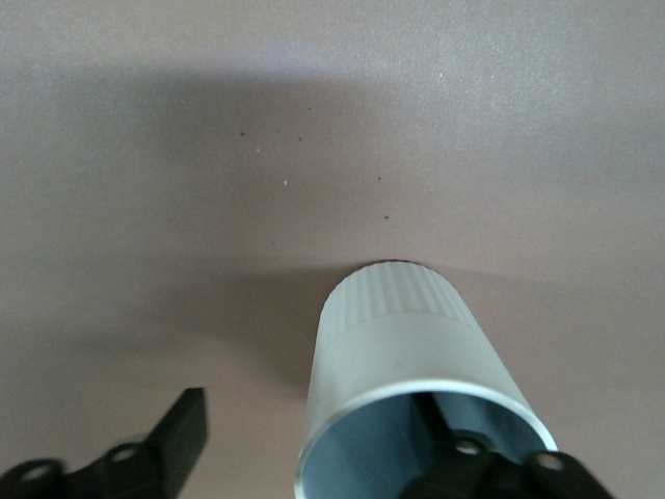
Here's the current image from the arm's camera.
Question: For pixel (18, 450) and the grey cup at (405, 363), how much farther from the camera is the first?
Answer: 13.6 centimeters.

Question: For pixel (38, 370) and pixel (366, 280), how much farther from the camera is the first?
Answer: 4.6 centimeters.

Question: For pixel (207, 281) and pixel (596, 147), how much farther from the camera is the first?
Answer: 3.0 centimeters.

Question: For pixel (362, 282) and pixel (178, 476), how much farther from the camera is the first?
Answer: 5.8 centimeters.

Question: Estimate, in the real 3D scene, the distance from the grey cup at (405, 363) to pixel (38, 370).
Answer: 22.4 centimeters.

